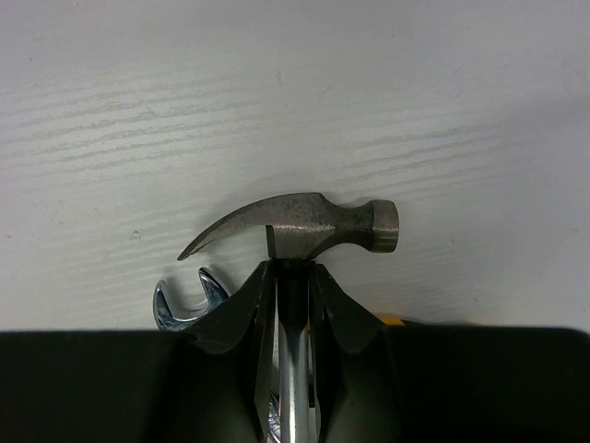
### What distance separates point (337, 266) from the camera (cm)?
15.1

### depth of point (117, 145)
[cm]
14.1

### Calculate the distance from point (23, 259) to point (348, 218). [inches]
5.3

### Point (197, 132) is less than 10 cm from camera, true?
no

